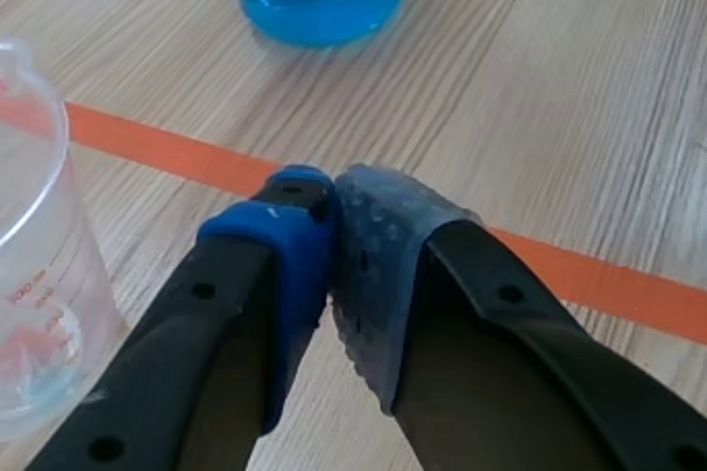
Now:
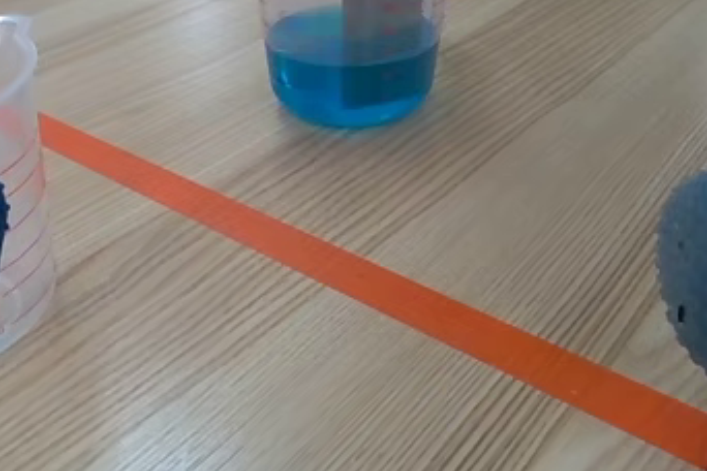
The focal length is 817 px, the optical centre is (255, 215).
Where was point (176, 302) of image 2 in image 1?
hidden
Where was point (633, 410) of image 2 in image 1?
[692, 316]
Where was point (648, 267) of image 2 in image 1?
[667, 156]
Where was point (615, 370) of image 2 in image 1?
[665, 277]
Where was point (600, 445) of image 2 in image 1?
[674, 357]
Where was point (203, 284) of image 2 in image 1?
hidden
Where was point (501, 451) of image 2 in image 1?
hidden
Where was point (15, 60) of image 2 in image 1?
[29, 99]
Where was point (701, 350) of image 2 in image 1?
on the gripper
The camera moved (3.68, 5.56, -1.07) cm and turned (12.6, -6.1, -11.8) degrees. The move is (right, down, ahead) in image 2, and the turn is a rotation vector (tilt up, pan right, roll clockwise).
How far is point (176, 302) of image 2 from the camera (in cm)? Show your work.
Same point in image 1: hidden, so can't triangulate
Estimated depth ≈ 27.5 cm
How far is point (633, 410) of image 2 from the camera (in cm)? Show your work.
Same point in image 1: (692, 316)
Lens distortion: small
Without the rotation = (692, 316) rotated by (-12.6, 6.1, 11.8) degrees = (792, 632)
Shift in y = 632 - 410 = 222 px
Pixels from centre = 632 - 215 = 417 px
Depth = (focal length · move down - pixels from centre · move ahead) / shift = (817 · 5.56 - 417 · (-1.07)) / 222 = (4542.52 - (-446.19)) / 222 = 4988.71 / 222 = 22.5 cm
